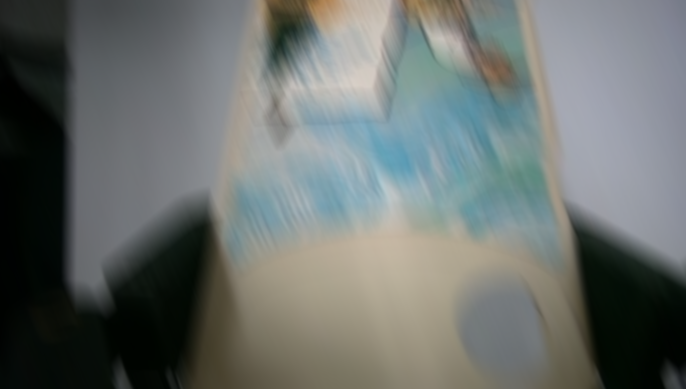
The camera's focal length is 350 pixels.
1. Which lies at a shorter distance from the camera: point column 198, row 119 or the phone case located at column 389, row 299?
Of point column 198, row 119 and the phone case located at column 389, row 299, the lower depth value goes to the phone case located at column 389, row 299.
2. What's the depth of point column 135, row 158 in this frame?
The picture puts point column 135, row 158 at a depth of 0.233 m.
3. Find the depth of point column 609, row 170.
Relative to the camera, point column 609, row 170 sits at a depth of 0.203 m.
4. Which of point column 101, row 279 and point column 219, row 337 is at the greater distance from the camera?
When point column 101, row 279 and point column 219, row 337 are compared by camera distance, the farther is point column 101, row 279.
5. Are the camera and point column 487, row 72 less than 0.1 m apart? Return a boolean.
true
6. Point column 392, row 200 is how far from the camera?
By my estimate, point column 392, row 200 is 0.071 m from the camera.
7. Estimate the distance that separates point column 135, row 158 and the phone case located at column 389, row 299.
The segment joining point column 135, row 158 and the phone case located at column 389, row 299 has a length of 0.227 m.
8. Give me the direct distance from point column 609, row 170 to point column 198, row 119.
Between point column 609, row 170 and point column 198, row 119, the distance is 0.258 m.
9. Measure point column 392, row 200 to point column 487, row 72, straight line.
A straight line from point column 392, row 200 to point column 487, row 72 would be 0.037 m long.
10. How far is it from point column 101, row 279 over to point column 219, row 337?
distance from point column 101, row 279 to point column 219, row 337 is roughly 0.185 m
